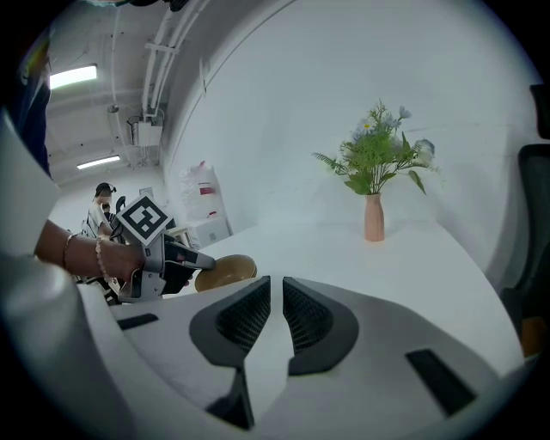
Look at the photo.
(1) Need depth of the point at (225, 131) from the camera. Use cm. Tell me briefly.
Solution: 84.5 centimetres from the camera.
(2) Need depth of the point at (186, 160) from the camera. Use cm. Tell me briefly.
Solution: 160.5 centimetres or so.
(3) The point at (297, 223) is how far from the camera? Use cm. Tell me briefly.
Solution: Somewhere near 65.7 centimetres.
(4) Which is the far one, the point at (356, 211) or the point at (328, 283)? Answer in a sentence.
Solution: It's the point at (356, 211).
